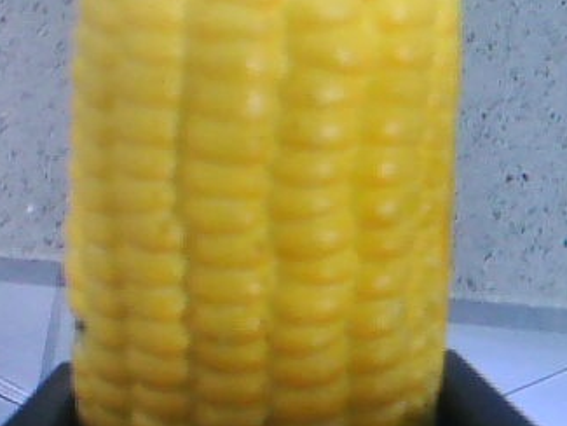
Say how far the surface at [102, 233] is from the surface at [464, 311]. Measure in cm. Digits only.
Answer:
25.4
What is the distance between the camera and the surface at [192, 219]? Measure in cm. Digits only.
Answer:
8.5
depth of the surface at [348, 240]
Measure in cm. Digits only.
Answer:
8.7
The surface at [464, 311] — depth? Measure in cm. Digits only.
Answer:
32.5
